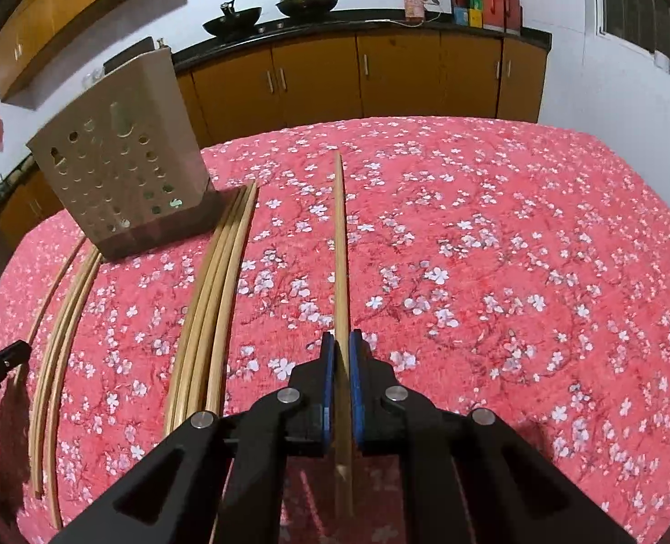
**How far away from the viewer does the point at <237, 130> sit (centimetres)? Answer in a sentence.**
Looking through the camera, the point at <237, 130> is about 118.9 cm away.

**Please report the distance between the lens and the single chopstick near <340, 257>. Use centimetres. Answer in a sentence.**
Along the camera's viewing axis, the single chopstick near <340, 257> is 16.3 cm out.

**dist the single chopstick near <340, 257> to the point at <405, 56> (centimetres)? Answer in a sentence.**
Between the single chopstick near <340, 257> and the point at <405, 56>, the distance is 133.9 cm.

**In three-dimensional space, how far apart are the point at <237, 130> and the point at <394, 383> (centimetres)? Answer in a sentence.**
The estimated distance from the point at <394, 383> to the point at <237, 130> is 141.1 cm.

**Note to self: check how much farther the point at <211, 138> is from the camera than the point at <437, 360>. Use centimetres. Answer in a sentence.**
From the camera, the point at <211, 138> is more distant than the point at <437, 360> by 106.9 cm.

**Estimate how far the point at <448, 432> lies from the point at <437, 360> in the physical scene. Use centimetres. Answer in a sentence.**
The direct distance between the point at <437, 360> and the point at <448, 432> works out to 5.8 cm.

